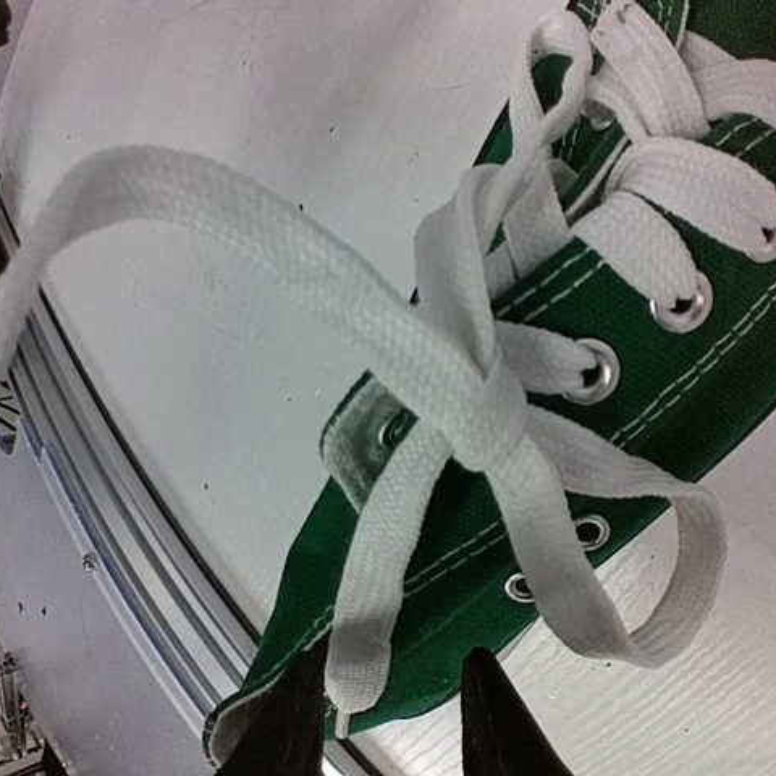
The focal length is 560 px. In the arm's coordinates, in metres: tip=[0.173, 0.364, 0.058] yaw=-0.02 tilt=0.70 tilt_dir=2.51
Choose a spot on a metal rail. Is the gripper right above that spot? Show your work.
Metal rail: at (83, 485)
Where the gripper would land: (406, 667)
Offset right in the picture ≈ -0.254 m
Offset up in the picture ≈ -0.018 m (measured in the arm's xy plane; from this camera angle, the point appears above the landing spot)
Picture right, in the arm's axes = (cos(yaw), sin(yaw)) = (cos(-0.02), sin(-0.02)) = (1.000, -0.020)
Picture up, in the arm's axes = (-sin(yaw), cos(yaw)) = (0.020, 1.000)
Move = offset right * picture right + offset up * picture up = -0.254 * (1.000, -0.020) + (-0.018) * (0.020, 1.000) = (-0.254, -0.013) m
Target = tip + move = (0.173, 0.364) + (-0.254, -0.013) = (-0.081, 0.351) m
Length of the move = sqrt((-0.254)^2 + (-0.013)^2) = 0.254 m
Lined up (within 0.02 m)? 0.254 >= 0.02, so no
